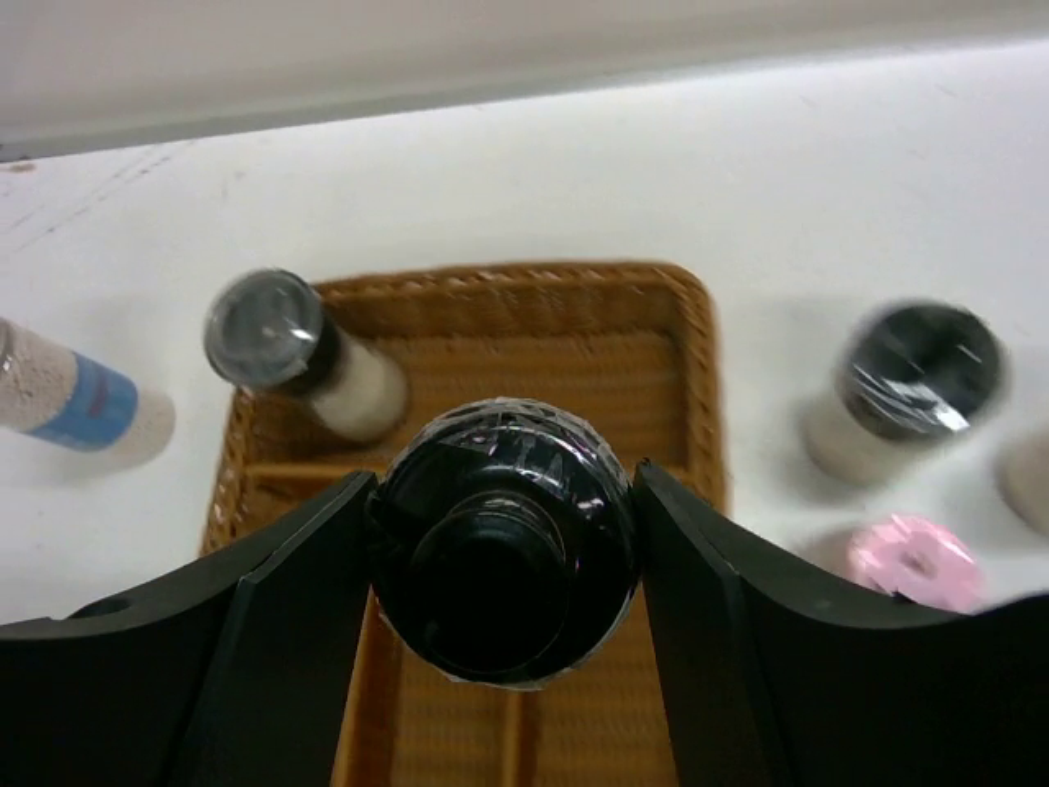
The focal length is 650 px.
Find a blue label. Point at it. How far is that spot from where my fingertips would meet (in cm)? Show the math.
Where the fingertips would meet: pixel (505, 482), depth ≈ 14.9 cm
Blue label: pixel (100, 409), depth ≈ 41.5 cm
Ahead = object depth − fingertip depth = 41.5 − 14.9 = 26.6 cm
Right of the fingertips ≈ -27.2 cm
Down from the fingertips ≈ -1.3 cm
Total distance = √(ahead² + right² + down²) = √(26.6² + (-27.2)² + (-1.3)²) = 38.1 cm
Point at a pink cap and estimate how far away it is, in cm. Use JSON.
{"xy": [908, 556], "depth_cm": 25.7}
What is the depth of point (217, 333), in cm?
32.2
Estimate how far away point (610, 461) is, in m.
0.133
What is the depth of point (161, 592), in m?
0.080
